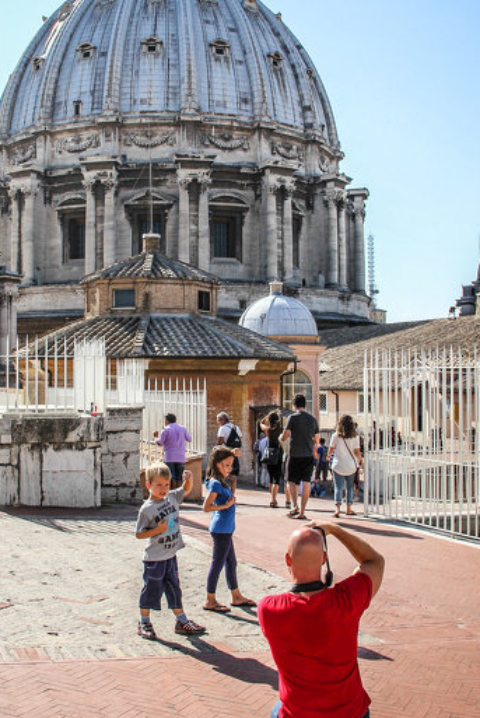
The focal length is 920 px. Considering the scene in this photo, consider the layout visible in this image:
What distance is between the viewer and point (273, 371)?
79.2 ft

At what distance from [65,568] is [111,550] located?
99 centimetres

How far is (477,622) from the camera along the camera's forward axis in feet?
26.1

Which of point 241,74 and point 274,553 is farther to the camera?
point 241,74

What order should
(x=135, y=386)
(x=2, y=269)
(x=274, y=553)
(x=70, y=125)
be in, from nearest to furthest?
(x=274, y=553), (x=135, y=386), (x=2, y=269), (x=70, y=125)

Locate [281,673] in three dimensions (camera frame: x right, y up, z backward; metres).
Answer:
(0.21, -1.62, -4.87)

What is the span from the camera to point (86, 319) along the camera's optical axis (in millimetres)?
26755

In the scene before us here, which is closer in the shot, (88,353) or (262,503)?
(88,353)

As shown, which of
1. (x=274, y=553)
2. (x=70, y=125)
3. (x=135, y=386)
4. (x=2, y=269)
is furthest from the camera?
(x=70, y=125)

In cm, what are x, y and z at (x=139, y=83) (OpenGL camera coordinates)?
(-613, 1680, -5500)

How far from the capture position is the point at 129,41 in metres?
56.2

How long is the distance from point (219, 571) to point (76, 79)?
53.1 metres

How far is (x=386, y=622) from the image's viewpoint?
7.85 metres

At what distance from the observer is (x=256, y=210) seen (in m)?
53.8

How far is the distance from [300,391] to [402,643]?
27.3 meters

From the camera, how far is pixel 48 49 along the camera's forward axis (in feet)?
193

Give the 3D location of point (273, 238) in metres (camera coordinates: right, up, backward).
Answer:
(1.93, 6.93, -52.67)

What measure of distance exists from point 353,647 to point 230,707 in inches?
56.0

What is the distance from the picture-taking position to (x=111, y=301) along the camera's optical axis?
26.8 m

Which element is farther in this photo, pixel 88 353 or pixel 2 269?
pixel 2 269

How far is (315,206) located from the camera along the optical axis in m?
57.8

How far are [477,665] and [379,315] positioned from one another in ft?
192

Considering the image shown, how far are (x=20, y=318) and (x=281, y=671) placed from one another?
47.3 m
